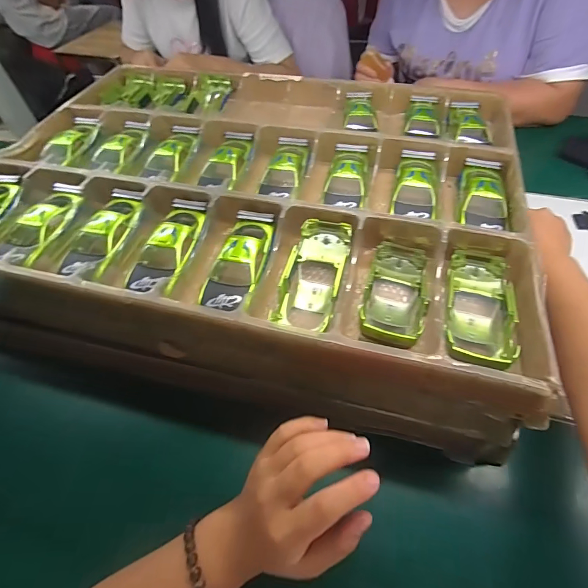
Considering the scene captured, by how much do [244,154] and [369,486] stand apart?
1.330ft

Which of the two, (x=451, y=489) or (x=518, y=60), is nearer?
(x=451, y=489)

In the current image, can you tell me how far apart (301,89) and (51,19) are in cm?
218.5

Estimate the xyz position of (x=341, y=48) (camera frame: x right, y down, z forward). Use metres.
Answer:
(0.132, -0.674, 0.935)

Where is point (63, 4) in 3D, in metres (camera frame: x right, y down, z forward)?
(-1.251, -1.579, 1.892)

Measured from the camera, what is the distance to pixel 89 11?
203.2cm

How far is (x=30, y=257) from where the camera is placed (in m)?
0.39

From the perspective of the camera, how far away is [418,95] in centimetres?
52.1

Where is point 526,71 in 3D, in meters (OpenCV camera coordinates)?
(0.456, -0.436, 0.660)

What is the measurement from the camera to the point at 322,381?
13.19 inches

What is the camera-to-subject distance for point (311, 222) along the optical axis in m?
0.38

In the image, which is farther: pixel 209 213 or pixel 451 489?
pixel 451 489

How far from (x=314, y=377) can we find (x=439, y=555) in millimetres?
246

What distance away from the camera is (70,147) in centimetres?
49.9

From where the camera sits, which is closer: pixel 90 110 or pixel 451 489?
pixel 451 489

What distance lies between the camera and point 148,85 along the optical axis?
597 millimetres

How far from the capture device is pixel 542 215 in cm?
44.6

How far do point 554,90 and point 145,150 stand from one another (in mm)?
712

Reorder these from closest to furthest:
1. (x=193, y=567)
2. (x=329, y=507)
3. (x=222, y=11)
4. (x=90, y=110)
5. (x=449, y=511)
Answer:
(x=329, y=507) → (x=193, y=567) → (x=449, y=511) → (x=90, y=110) → (x=222, y=11)

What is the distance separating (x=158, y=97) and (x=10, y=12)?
2.06 metres

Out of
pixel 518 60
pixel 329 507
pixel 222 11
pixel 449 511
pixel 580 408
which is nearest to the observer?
pixel 329 507

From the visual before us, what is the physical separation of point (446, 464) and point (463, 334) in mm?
220

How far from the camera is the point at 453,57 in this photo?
0.72m
